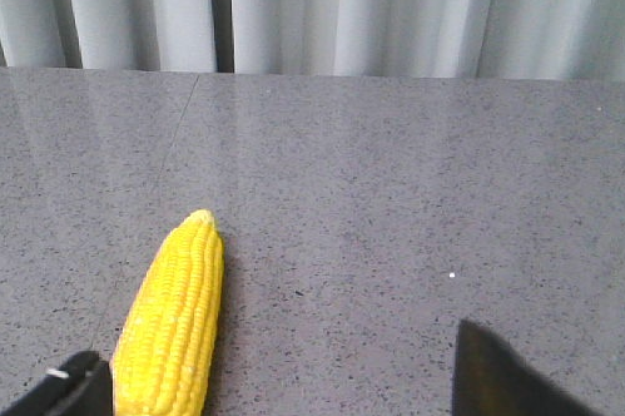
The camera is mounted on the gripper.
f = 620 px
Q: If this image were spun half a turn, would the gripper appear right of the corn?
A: no
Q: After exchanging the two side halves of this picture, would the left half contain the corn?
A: no
